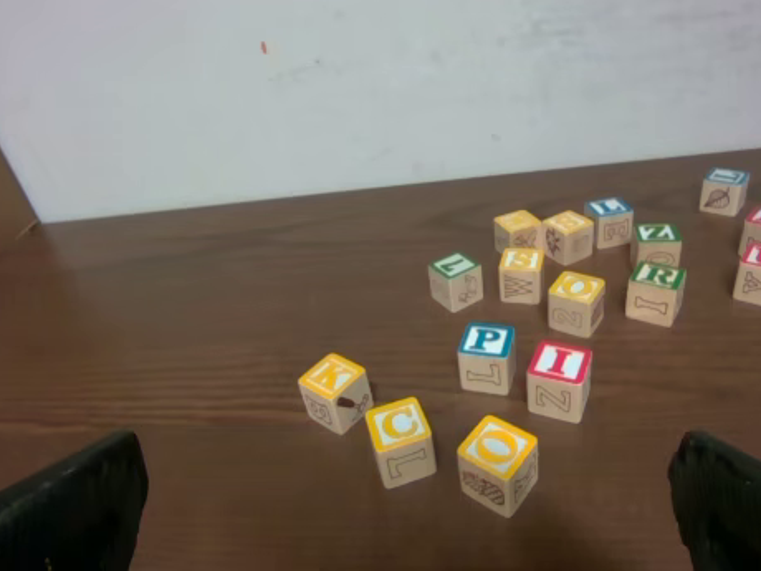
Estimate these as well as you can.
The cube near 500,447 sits 17.6 centimeters from the gripper's fingertips.
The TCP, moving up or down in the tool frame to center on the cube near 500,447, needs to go 11.6 centimeters down.
